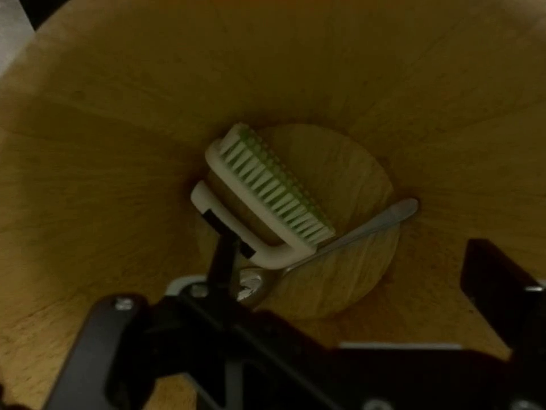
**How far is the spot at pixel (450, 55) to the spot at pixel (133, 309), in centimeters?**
That's roughly 15.8 cm.

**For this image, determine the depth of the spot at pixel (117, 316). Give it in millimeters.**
I'd say 102 mm.

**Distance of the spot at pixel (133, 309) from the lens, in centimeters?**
Depth: 10.4 cm.

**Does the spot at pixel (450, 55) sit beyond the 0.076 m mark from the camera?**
Yes

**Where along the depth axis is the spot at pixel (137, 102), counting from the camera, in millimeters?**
It's about 206 mm away.

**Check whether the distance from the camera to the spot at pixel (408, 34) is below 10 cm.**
No

